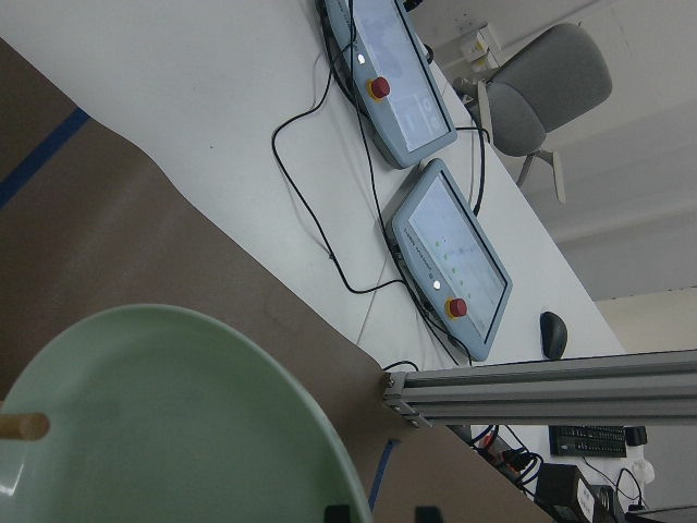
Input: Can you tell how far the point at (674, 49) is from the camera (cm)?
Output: 200.4 cm
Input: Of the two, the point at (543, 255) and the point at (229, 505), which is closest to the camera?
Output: The point at (229, 505)
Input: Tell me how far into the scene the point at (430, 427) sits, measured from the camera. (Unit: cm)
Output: 61.0 cm
